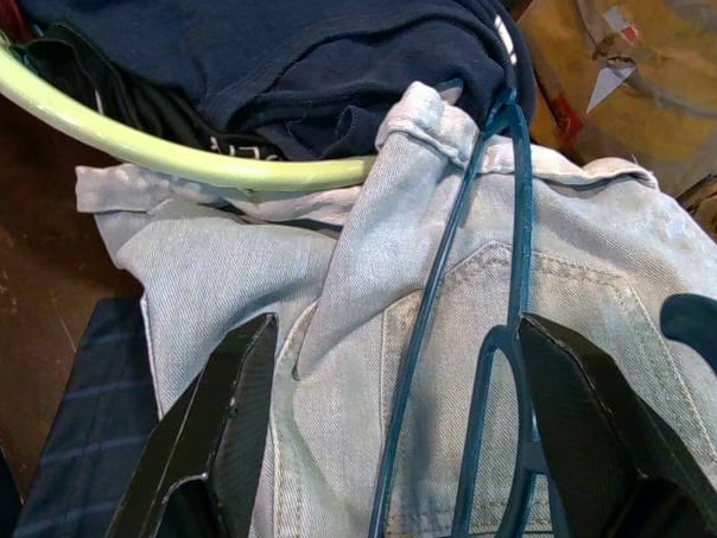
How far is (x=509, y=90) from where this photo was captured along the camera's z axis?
24.0 cm

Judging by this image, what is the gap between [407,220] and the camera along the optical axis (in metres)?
0.198

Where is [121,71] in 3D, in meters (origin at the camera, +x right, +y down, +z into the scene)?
(-0.117, -0.097, 0.233)

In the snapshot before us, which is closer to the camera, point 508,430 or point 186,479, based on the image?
point 186,479

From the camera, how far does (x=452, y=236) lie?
0.203 meters

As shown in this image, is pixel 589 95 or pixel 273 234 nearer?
pixel 273 234

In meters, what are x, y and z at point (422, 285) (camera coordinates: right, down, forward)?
(0.027, 0.007, 0.201)

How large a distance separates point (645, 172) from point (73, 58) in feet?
0.953

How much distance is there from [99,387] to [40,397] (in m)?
0.036

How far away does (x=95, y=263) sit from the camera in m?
0.253

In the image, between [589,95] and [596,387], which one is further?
[589,95]

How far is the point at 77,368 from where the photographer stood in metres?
0.217

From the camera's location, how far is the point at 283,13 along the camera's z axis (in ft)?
0.790

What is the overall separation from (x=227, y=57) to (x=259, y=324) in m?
0.183

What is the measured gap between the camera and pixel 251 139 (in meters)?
0.241

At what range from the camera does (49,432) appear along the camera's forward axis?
0.206m

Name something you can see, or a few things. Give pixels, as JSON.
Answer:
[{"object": "thin blue hanger", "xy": [516, 246]}]

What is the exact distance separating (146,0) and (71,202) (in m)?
0.115
